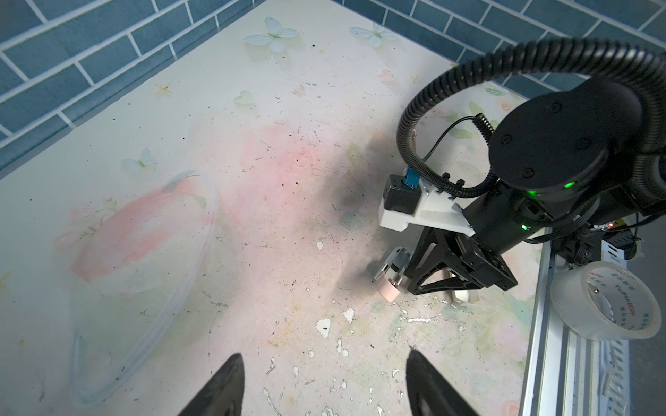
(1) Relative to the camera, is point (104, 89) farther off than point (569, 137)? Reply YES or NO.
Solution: YES.
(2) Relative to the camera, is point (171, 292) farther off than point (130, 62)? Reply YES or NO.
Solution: NO.
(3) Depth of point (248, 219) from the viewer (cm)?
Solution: About 32.8 cm.
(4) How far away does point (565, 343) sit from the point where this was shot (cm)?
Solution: About 32.4 cm.
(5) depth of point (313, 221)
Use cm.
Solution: About 34.0 cm.
